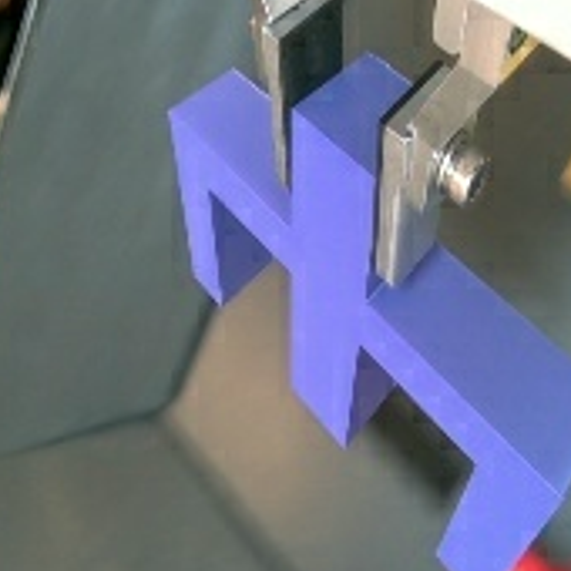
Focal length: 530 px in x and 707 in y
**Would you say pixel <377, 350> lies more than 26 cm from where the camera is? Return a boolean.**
False

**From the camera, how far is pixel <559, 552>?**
That's 36.9 cm.

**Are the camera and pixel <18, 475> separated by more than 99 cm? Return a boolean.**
False

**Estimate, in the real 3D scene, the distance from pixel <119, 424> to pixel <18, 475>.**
It comes to 9.9 cm.

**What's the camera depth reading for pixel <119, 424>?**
Roughly 55.2 cm from the viewpoint.

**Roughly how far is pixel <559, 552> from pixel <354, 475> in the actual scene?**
My estimate is 16.7 cm.

